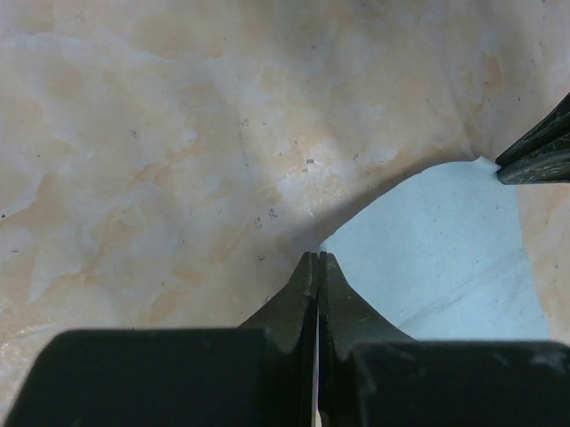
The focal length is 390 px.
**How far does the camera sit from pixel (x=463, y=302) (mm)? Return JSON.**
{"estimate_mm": 193}

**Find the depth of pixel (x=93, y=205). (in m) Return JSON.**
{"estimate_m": 0.148}

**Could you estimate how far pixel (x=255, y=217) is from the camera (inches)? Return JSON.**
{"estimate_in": 6.5}

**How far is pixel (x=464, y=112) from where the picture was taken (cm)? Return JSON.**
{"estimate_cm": 19.0}

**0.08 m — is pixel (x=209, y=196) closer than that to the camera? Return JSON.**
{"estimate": false}

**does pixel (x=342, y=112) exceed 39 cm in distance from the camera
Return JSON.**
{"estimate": false}

